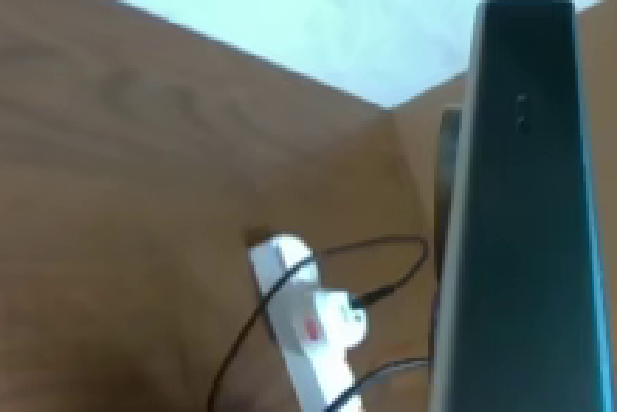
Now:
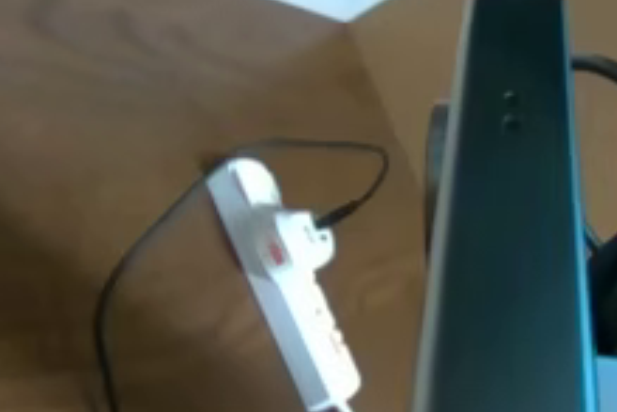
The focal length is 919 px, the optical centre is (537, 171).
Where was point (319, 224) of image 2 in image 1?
[355, 304]
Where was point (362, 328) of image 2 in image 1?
[385, 411]
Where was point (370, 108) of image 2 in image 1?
[406, 194]
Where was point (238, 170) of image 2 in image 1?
[280, 246]
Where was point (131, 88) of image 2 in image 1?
[188, 162]
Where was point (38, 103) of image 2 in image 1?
[104, 170]
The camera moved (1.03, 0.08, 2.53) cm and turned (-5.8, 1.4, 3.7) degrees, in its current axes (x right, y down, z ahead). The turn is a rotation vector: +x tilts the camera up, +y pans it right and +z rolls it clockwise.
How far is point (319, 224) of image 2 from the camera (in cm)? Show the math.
Same point in image 1: (355, 304)
Lens distortion: small
Without the rotation = (355, 304) rotated by (5.8, -1.4, -3.7) degrees = (339, 223)
Disparity in x = 339 − 319 = 20 px
Pixels from centre = 339 − 537 = -198 px
Depth = (focal length × move right − pixels from centre × move ahead) ÷ disparity = (919 × 1.03 − (-198) × 2.53) ÷ 20 = (946.57 − (-500.94)) ÷ 20 = 1447.51 ÷ 20 = 72.4 cm
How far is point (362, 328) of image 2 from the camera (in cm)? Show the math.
Same point in image 1: (385, 411)
Lens distortion: small
Without the rotation = (385, 411) rotated by (5.8, -1.4, -3.7) degrees = (378, 324)
Disparity in x = 378 − 362 = 16 px
Pixels from centre = 378 − 537 = -159 px
Depth = (focal length × move right − pixels from centre × move ahead) ÷ disparity = (919 × 1.03 − (-159) × 2.53) ÷ 16 = (946.57 − (-402.27)) ÷ 16 = 1348.84 ÷ 16 = 84.3 cm
